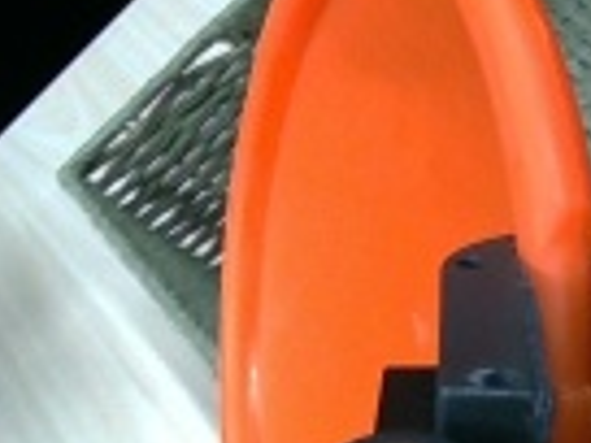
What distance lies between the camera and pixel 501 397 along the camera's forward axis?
0.075m

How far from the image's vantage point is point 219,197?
1.385 feet

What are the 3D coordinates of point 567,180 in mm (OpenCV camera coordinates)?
(29, -4, 96)

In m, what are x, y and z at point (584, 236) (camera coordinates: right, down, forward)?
(0.030, 0.002, 0.094)

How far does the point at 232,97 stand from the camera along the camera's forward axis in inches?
15.63

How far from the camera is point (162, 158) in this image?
1.299ft

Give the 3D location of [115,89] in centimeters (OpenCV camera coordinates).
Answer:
(-10.4, -7.8, 59.1)

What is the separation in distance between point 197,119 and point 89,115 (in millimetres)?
216

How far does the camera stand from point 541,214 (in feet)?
0.314

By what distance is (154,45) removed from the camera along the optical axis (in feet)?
1.936

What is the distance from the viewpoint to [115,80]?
0.595 metres

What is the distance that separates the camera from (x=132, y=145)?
15.16 inches

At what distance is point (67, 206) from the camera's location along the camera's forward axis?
0.566m
